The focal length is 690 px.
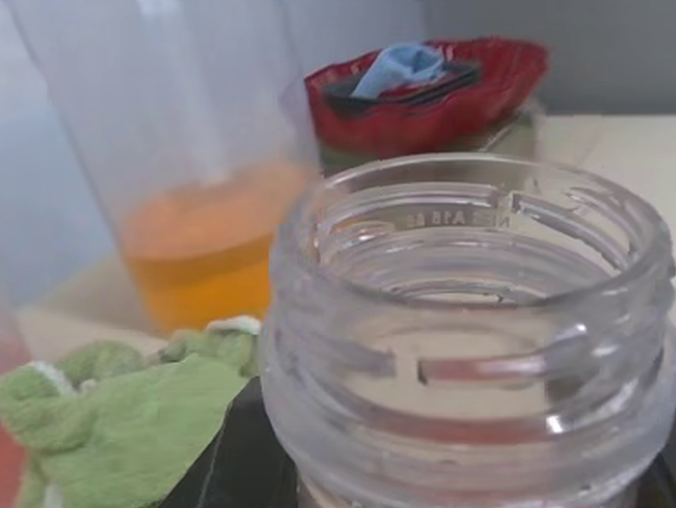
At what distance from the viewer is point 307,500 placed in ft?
0.20

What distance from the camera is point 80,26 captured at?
387 mm

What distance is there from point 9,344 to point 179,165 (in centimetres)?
14.3

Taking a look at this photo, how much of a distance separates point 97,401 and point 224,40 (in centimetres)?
21.7

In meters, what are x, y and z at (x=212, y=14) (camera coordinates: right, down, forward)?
(-0.071, -0.135, 0.405)

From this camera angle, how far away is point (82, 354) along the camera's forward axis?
407mm

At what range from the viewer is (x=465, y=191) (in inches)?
2.99

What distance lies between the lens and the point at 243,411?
7.1 centimetres

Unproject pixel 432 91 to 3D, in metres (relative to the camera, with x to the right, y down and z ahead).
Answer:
(0.081, -0.138, 0.593)

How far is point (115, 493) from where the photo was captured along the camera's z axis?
332 mm

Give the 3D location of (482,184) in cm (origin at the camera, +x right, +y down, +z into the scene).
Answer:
(1.6, -0.8, 7.6)

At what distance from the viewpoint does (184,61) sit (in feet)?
1.31

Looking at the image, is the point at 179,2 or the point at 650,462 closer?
the point at 650,462

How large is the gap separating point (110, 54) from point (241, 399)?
0.36 meters

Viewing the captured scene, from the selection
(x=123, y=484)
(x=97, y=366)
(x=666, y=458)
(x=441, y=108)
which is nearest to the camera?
(x=666, y=458)

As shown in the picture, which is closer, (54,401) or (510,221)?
(510,221)

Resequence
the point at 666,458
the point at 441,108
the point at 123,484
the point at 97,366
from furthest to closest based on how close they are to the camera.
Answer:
1. the point at 441,108
2. the point at 97,366
3. the point at 123,484
4. the point at 666,458

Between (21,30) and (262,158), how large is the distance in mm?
159

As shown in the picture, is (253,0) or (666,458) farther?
(253,0)

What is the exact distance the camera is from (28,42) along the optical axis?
0.43 meters

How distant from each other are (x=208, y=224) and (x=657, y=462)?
408 millimetres

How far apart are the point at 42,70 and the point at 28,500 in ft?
0.83

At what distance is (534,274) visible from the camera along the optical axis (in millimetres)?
73
